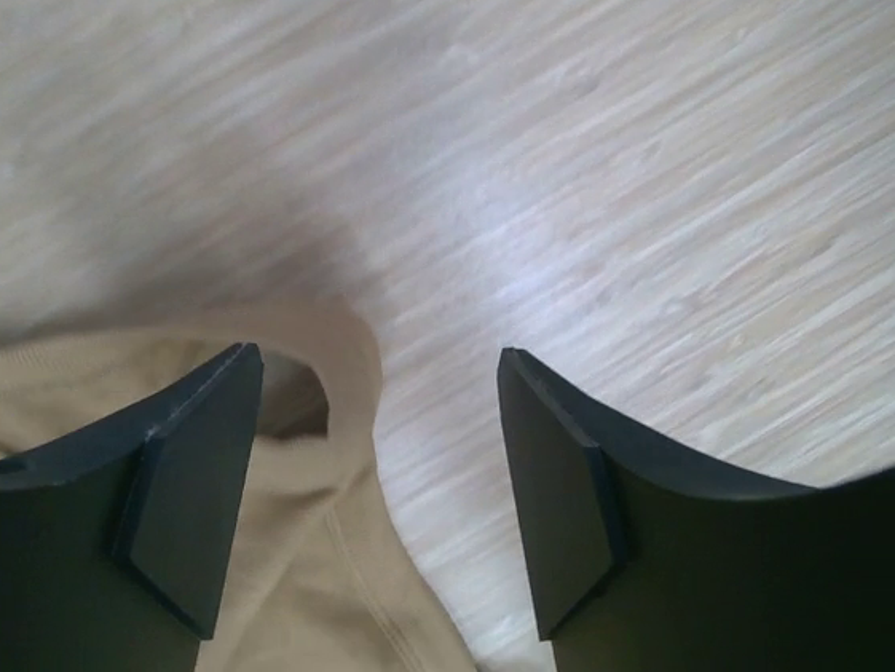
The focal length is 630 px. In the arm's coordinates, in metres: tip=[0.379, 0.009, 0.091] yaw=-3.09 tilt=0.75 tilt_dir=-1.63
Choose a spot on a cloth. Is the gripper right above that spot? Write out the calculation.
Cloth: at (326, 591)
Spot straight below the gripper: (358, 310)
Error right in the image ≈ -0.013 m
Error up in the image ≈ -0.111 m
Image right, in the arm's axes = (cos(yaw), sin(yaw)) = (cos(-3.09), sin(-3.09)) = (-0.999, -0.052)
Image up, in the arm's axes = (-sin(yaw), cos(yaw)) = (0.052, -0.999)
Move = error right * image right + error up * image up = -0.013 * (-0.999, -0.052) + (-0.111) * (0.052, -0.999) = (0.007, 0.112) m
New position = tip + move = (0.379, 0.009) + (0.007, 0.112) = (0.386, 0.121) m
Distance to move = sqrt(0.007^2 + 0.112^2) = 0.112 m
Lined up (within 0.02 m)? 0.112 >= 0.02, so no
